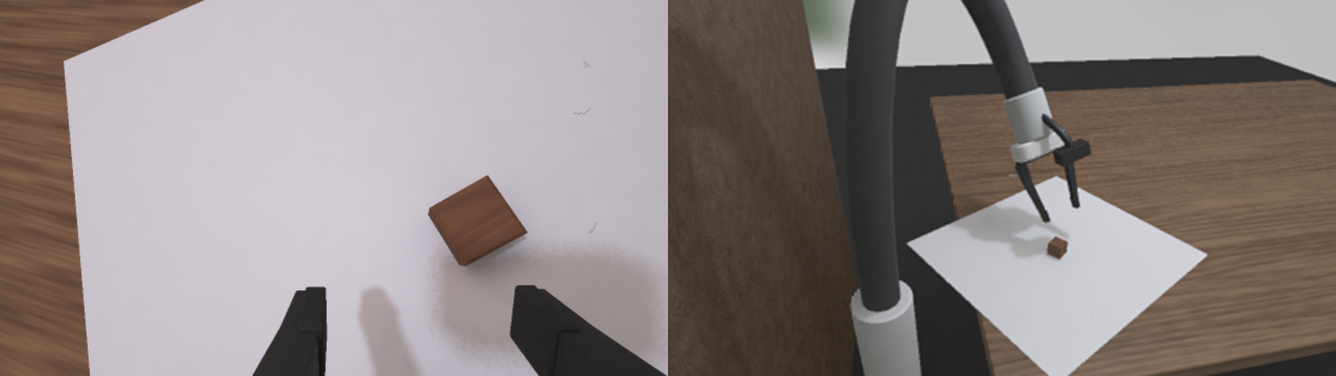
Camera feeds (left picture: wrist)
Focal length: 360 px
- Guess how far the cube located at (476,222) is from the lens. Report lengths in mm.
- 140 millimeters, roughly.
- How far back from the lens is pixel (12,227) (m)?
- I'd estimate 0.227 meters.
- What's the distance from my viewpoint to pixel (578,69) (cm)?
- The camera is 16.8 centimeters from pixel (578,69).
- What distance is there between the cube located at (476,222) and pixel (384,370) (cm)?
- 7.9 centimeters
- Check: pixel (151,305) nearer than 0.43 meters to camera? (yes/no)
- Yes.
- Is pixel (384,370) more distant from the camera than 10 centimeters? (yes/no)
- Yes.
